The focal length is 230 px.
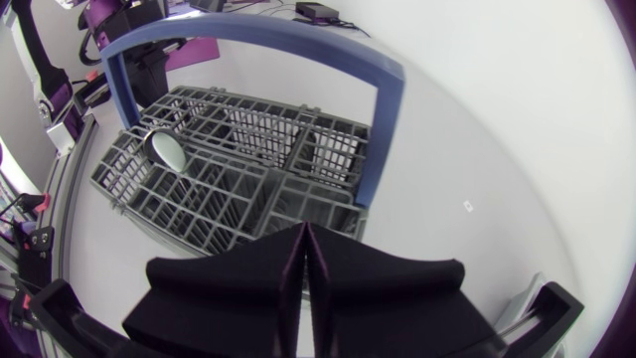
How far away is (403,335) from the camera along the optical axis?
0.030 m

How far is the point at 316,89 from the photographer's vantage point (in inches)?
17.40

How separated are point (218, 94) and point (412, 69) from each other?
61.3 cm

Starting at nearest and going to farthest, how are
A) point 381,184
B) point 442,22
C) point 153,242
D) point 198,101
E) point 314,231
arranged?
point 314,231
point 198,101
point 153,242
point 381,184
point 442,22

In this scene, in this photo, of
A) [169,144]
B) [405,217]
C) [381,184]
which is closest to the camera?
[169,144]

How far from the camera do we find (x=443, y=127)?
1.354 ft

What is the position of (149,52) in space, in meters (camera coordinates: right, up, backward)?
(-0.176, 0.127, -0.179)

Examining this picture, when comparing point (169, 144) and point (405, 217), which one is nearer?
point (169, 144)

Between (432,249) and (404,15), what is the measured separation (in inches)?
27.70

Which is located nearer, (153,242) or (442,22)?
(153,242)

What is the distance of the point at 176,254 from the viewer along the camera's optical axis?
21.0cm

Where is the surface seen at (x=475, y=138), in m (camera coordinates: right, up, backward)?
(0.377, 0.065, -0.408)

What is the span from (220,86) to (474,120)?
61.6 centimetres

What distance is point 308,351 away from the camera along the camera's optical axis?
6.51 inches

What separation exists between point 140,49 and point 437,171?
0.445 metres

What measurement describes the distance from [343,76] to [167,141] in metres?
0.440

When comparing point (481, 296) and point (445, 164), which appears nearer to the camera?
point (481, 296)

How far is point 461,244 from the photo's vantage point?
0.249 m

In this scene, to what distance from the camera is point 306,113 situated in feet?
0.615

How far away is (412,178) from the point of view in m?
0.316

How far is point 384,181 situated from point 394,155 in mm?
61

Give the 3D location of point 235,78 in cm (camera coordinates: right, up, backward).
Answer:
(-16.4, 19.8, -45.5)

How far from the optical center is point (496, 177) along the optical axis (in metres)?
0.339
